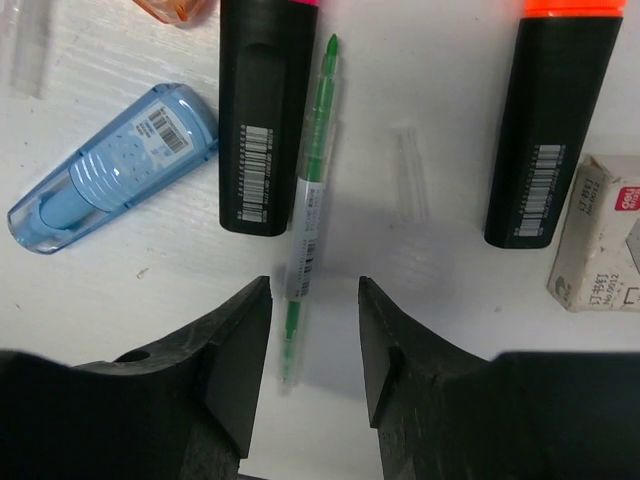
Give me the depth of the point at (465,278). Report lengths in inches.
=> It's 6.2 in away.
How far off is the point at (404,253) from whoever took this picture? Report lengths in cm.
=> Somewhere near 15.2 cm.
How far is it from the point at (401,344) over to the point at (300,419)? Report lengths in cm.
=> The distance is about 12.8 cm.
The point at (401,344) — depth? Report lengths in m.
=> I'd estimate 0.084 m.
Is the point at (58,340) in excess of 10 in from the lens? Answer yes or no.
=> no
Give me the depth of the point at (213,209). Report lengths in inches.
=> It's roughly 5.7 in from the lens.
